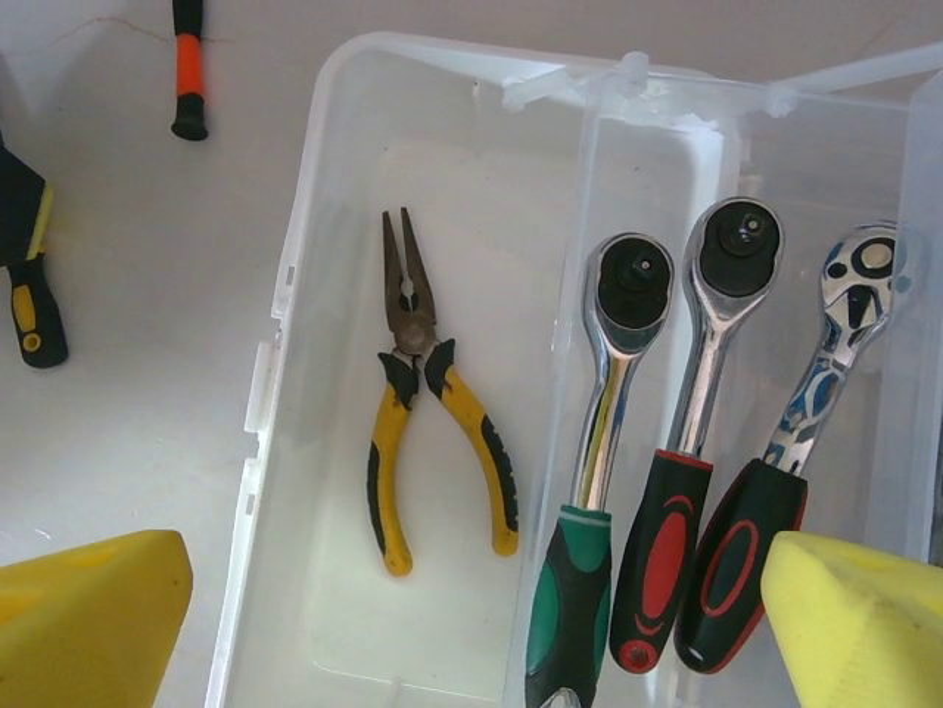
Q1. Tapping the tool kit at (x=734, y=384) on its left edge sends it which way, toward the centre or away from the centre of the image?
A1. away from the centre

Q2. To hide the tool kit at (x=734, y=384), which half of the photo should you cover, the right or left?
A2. right

